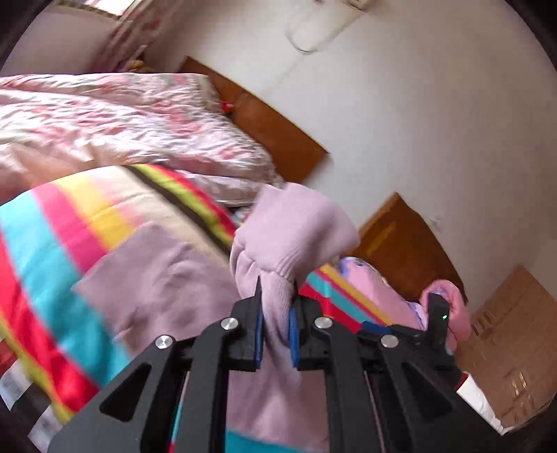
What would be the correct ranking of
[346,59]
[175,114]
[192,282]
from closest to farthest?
[192,282], [175,114], [346,59]

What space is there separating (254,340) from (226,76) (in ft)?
6.226

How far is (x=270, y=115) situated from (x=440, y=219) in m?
1.737

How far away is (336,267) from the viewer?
1.378m

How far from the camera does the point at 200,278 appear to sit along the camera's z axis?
8.58 inches

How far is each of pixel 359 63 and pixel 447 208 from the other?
1479 millimetres

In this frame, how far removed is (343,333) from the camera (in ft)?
0.235

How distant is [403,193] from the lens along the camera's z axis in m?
1.555

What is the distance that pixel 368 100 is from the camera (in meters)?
1.343

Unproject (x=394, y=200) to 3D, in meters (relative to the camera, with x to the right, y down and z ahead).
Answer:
(0.925, -0.233, 1.511)

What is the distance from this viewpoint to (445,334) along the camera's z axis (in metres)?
0.215

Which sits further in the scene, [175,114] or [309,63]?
[309,63]

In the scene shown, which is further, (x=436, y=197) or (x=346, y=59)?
(x=436, y=197)

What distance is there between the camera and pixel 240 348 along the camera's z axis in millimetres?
70

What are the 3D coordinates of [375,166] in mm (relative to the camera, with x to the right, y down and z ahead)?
(771, -500, 1518)

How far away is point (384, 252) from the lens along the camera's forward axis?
61.97 inches

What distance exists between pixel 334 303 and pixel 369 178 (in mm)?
1374
